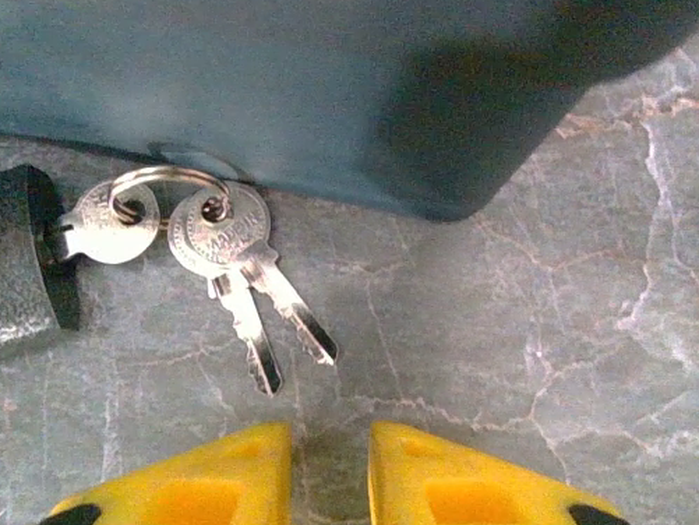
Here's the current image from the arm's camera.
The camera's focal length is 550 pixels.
the point at (102, 479) z distance from camera: 10 centimeters
the grey stone counter located at (549, 303) z distance from camera: 10 centimeters
the small silver key located at (109, 222) z distance from camera: 10 centimeters
the point at (579, 257) z distance from camera: 10 centimeters
the point at (387, 420) z distance from camera: 10 centimeters
